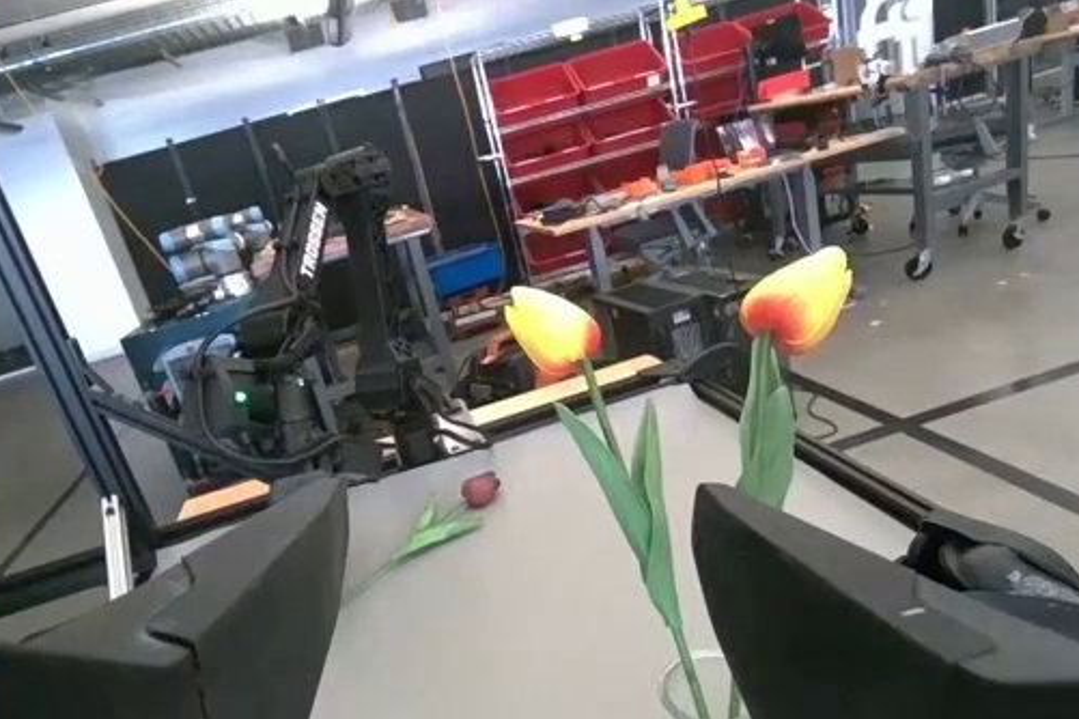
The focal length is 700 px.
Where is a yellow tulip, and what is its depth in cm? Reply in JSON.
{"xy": [791, 308], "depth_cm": 26.1}
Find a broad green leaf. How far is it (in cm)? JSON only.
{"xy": [623, 494], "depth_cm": 30.6}
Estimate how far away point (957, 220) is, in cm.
376.3
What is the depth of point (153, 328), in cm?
267.2
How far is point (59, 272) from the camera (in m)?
4.44
